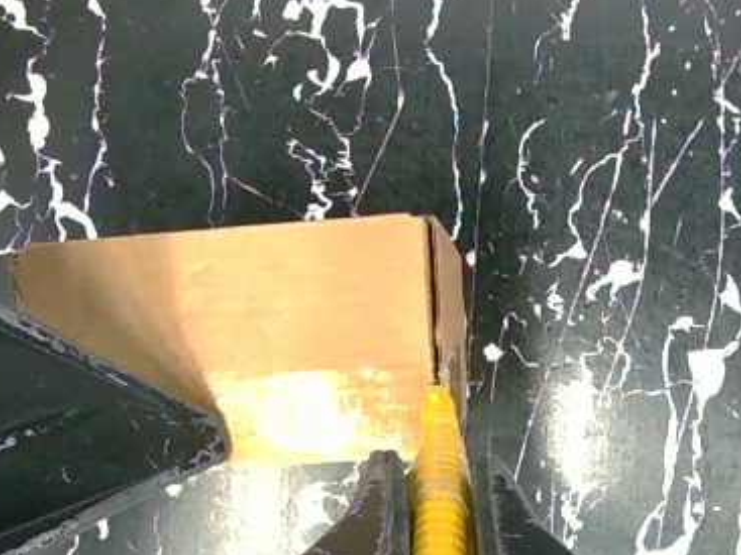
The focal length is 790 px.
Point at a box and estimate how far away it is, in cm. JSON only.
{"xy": [309, 331], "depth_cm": 20.0}
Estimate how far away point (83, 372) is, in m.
0.177
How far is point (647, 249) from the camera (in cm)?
29.4
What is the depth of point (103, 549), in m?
0.314
